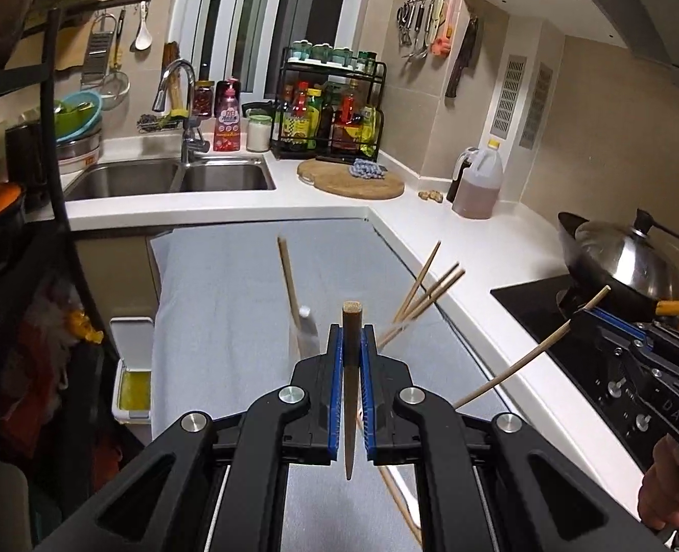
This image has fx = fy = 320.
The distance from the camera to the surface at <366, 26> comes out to 39.1 in.
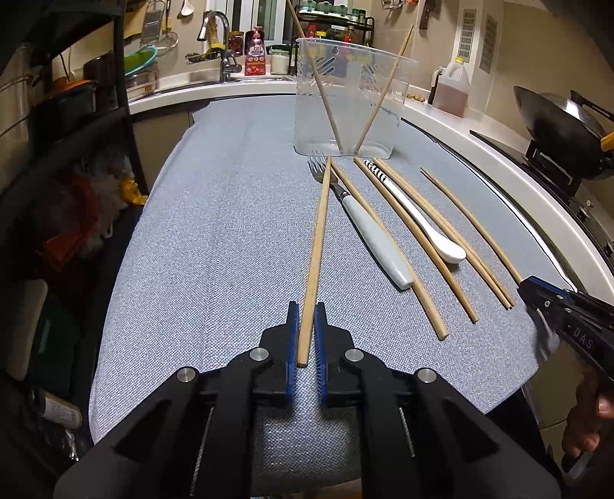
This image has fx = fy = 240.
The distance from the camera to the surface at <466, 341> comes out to 4.7 in.
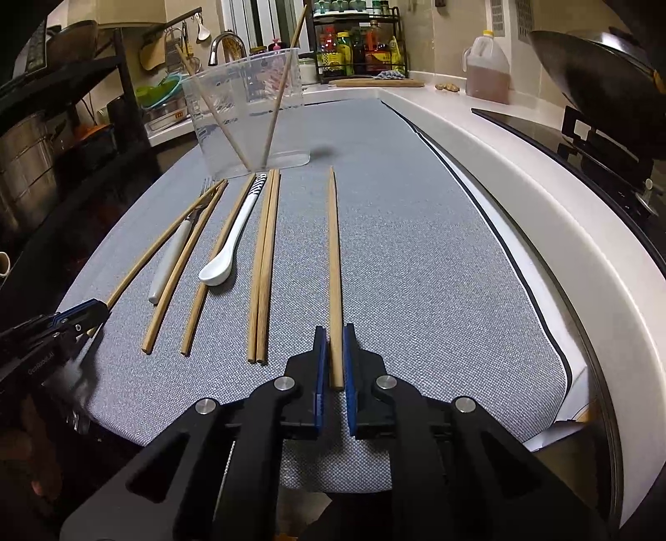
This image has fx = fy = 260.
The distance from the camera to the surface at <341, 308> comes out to 5.7 in.
